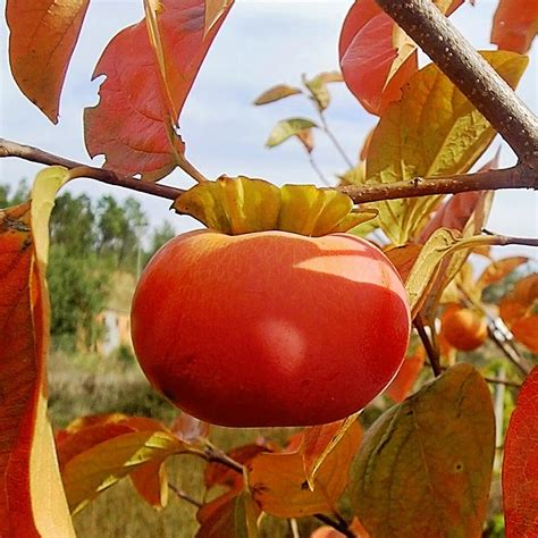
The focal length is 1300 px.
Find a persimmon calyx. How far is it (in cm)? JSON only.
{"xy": [270, 208], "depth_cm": 35.9}
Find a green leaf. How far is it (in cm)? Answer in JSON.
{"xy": [430, 140], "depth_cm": 48.0}
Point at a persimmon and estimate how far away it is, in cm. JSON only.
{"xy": [270, 326], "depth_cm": 31.9}
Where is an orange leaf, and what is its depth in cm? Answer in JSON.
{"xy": [293, 484], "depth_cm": 54.5}
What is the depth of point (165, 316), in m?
0.326
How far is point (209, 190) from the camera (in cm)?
35.6
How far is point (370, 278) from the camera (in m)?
0.333
